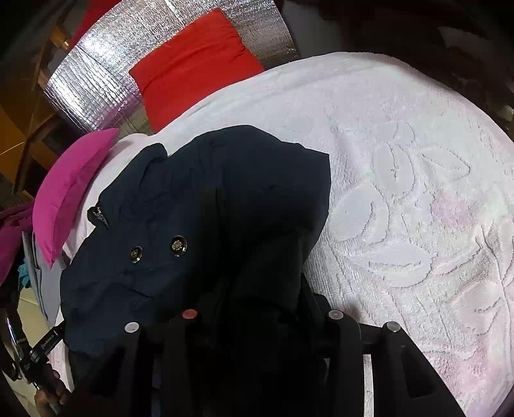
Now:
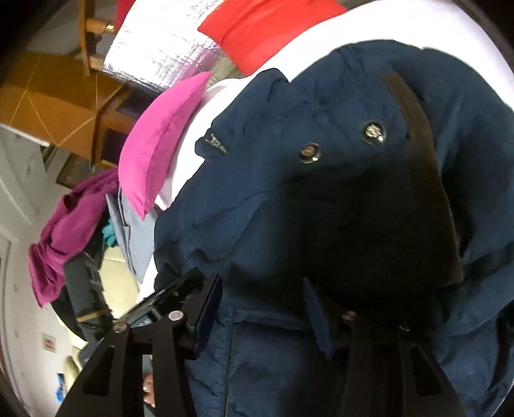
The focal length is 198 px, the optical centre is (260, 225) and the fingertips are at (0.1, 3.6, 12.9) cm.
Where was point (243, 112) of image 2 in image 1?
[123, 190]
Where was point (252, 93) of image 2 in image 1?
[133, 171]
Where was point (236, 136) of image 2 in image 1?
[115, 213]
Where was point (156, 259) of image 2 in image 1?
[62, 309]
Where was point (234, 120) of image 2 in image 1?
[116, 197]
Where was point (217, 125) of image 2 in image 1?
[103, 198]
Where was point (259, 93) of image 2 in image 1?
[138, 172]
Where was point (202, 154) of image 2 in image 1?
[93, 222]
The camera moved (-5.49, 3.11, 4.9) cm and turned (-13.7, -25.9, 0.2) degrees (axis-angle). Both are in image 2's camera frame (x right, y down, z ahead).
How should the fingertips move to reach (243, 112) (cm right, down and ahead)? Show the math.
In image 1: (123, 190)
Lens distortion: too large to triangulate
Depth ≈ 20.7 cm
Right of the camera ≈ -1.9 cm
Down from the camera ≈ -13.4 cm
From the fingertips = (right, down, depth) - fingertips = (-1.9, -13.4, 20.7) - (0.1, 3.6, 12.9) = (-2.0, -17.0, 7.8) cm
Is that point where the fingertips would close? no
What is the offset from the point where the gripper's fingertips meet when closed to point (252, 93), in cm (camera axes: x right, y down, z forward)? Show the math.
In image 1: (133, 171)
Lens distortion: too large to triangulate
Depth ≈ 20.4 cm
Right of the camera ≈ -1.0 cm
Down from the camera ≈ -16.2 cm
From the fingertips = (right, down, depth) - fingertips = (-1.0, -16.2, 20.4) - (0.1, 3.6, 12.9) = (-1.1, -19.8, 7.5) cm
Is that point where the fingertips would close? no
